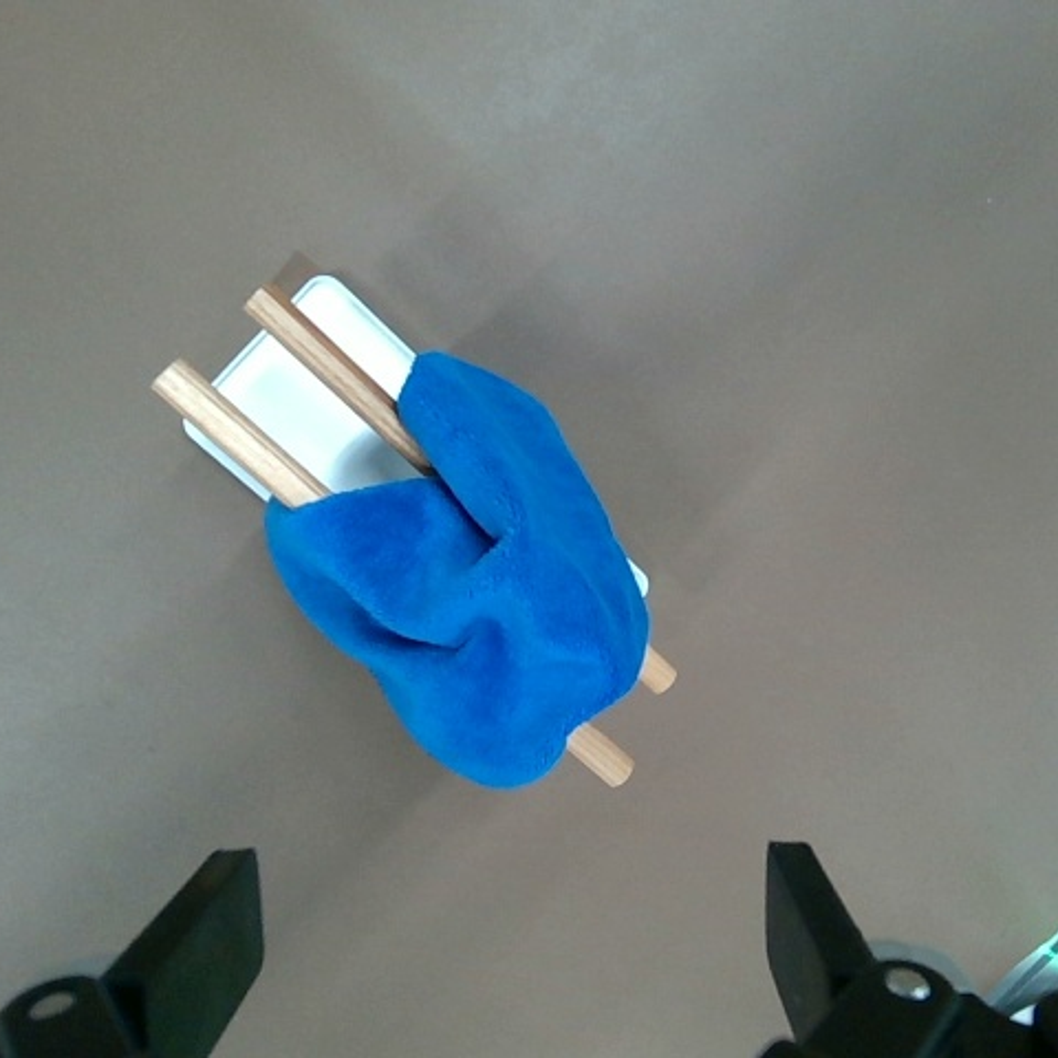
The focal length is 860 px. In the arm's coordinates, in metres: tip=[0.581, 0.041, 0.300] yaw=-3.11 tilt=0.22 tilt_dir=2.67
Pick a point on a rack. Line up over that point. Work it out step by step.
Rack: pixel (333, 355)
Spot straight below the gripper: (465, 640)
Offset right in the image ≈ -0.043 m
Offset up in the image ≈ 0.099 m
Image right, in the arm's axes = (cos(yaw), sin(yaw)) = (cos(-3.11), sin(-3.11)) = (-1.000, -0.032)
Image up, in the arm's axes = (-sin(yaw), cos(yaw)) = (0.032, -1.000)
Move = offset right × image right + offset up × image up = -0.043 × (-1.000, -0.032) + 0.099 × (0.032, -1.000) = (0.046, -0.098) m
Goal = tip + move = (0.581, 0.041) + (0.046, -0.098) = (0.627, -0.057) m
Distance to move = √(0.046² + (-0.098)²) = 0.108 m
Lined up already (within 0.02 m)? 0.108 ≥ 0.02, so no
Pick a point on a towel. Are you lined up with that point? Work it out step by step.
Towel: pixel (466, 583)
Spot straight below the gripper: (465, 640)
Offset right in the image ≈ 0.000 m
Offset up in the image ≈ 0.023 m
Image right, in the arm's axes = (cos(yaw), sin(yaw)) = (cos(-3.11), sin(-3.11)) = (-1.000, -0.032)
Image up, in the arm's axes = (-sin(yaw), cos(yaw)) = (0.032, -1.000)
Move = offset right × image right + offset up × image up = 0.000 × (-1.000, -0.032) + 0.023 × (0.032, -1.000) = (0.001, -0.023) m
Goal = tip + move = (0.581, 0.041) + (0.001, -0.023) = (0.582, 0.018) m
Distance to move = √(0.001² + (-0.023)²) = 0.023 m
Lined up (within 0.02 m)? 0.023 ≥ 0.02, so no
